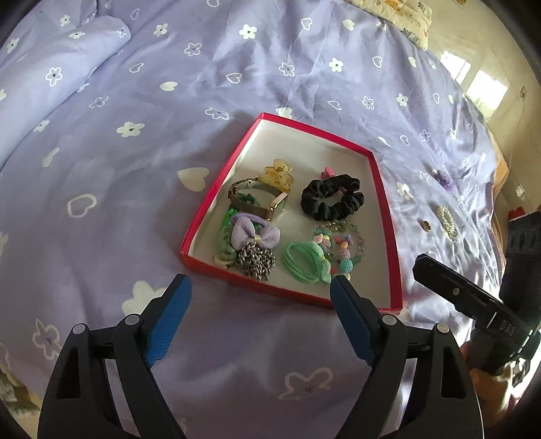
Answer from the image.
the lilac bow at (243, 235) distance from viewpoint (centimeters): 18.1
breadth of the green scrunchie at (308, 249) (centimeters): 4.4
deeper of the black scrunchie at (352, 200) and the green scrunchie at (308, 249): black scrunchie
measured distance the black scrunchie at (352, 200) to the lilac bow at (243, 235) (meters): 0.142
